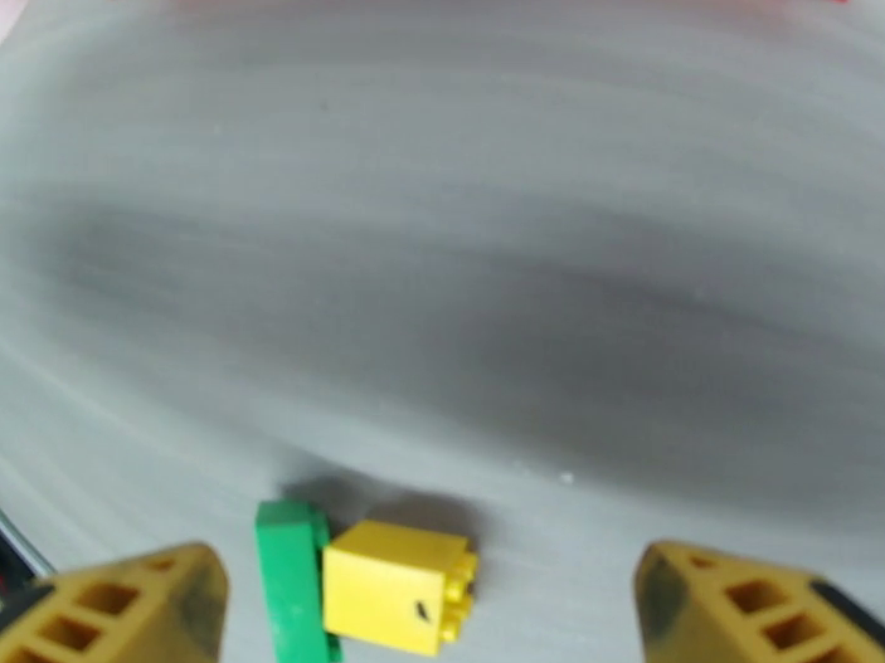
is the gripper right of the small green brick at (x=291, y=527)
yes
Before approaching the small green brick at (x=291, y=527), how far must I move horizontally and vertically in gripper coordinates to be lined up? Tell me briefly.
Go 4.8cm to the left and 4.4cm down.
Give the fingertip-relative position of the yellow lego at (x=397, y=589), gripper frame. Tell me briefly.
1.4cm to the left, 5.0cm down and 3.0cm forward from the fingertips.
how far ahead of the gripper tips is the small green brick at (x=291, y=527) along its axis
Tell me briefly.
Roughly 4.8cm.
